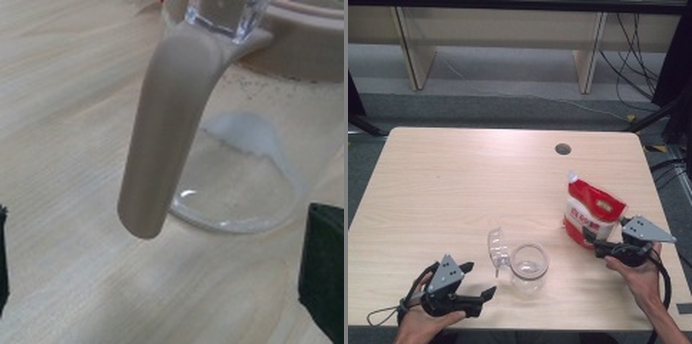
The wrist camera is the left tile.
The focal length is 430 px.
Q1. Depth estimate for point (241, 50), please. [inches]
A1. approximately 4.4 inches

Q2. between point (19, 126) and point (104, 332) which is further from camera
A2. point (19, 126)

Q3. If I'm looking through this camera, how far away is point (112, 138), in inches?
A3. approximately 8.3 inches

